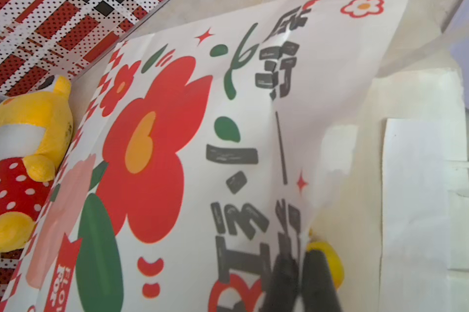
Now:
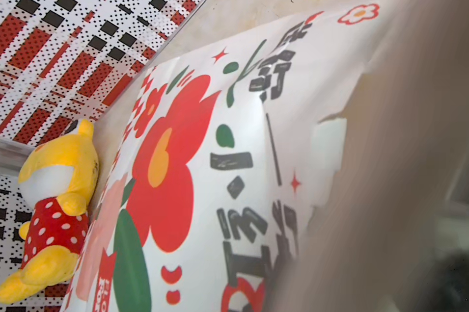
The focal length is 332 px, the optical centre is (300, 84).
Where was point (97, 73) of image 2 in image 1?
[81, 26]
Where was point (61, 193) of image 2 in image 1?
[28, 154]
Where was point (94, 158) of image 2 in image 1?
[68, 120]
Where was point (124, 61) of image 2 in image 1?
[112, 18]
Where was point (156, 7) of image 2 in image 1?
out of view
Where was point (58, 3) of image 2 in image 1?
out of view
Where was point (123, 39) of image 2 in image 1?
out of view
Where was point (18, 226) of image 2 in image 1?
out of view
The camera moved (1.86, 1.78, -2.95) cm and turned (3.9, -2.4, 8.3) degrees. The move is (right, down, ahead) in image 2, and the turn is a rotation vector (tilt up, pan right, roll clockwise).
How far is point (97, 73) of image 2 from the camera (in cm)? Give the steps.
Same point in image 1: (81, 26)
Lens distortion: small
Corrected for the turn = (81, 26) rotated by (-3.9, 2.4, -8.3) degrees = (97, 80)
Disparity in y = 80 − 73 = 7 px, too small to triangulate
Depth ≈ 56.7 cm
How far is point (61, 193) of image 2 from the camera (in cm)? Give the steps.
Same point in image 1: (28, 154)
Lens distortion: small, but non-square pixels can throw off triangulation
Depth ≈ 42.1 cm
